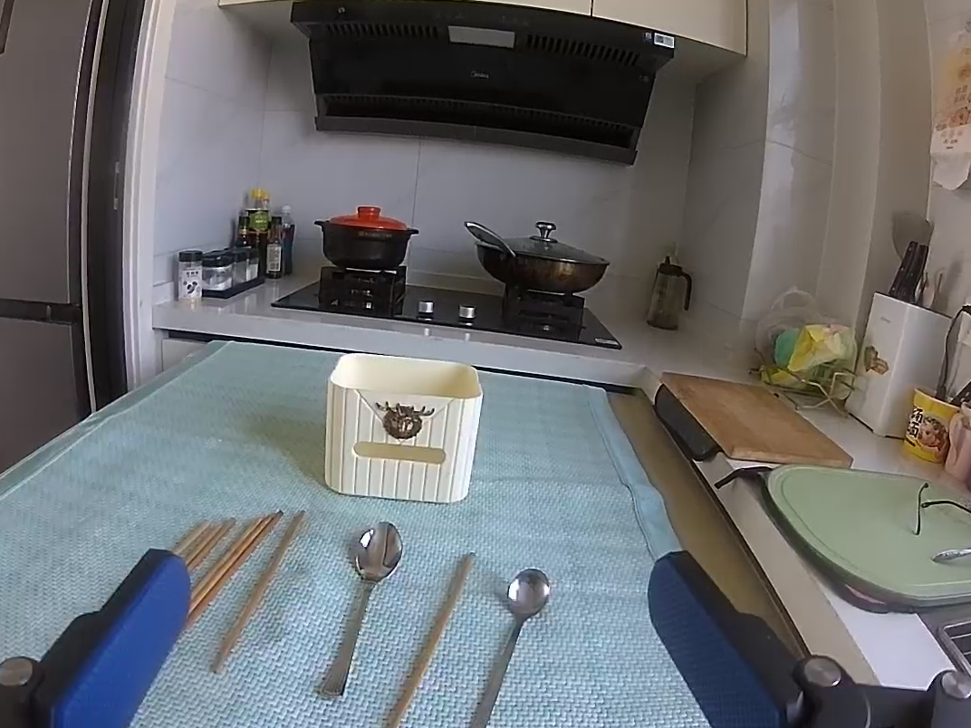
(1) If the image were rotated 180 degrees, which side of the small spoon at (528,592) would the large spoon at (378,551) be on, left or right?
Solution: Right.
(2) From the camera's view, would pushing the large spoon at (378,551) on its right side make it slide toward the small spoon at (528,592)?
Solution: No.
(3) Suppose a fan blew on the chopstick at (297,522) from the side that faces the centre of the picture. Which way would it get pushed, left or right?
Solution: Left.
